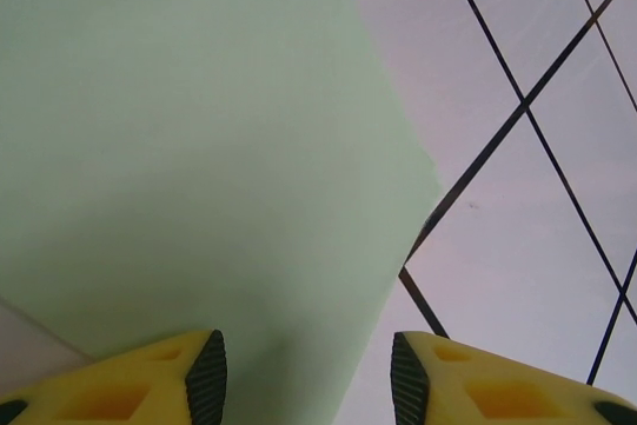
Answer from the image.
<question>Checking alignment with the pale green paper @ (171, 147): does the arm go left or right?</question>
<answer>That's left.</answer>
<question>How much more must the gripper move forward for its fingers to be level with the pale green paper @ (171, 147)? (in millimeters)</question>
<answer>26 mm forward.</answer>
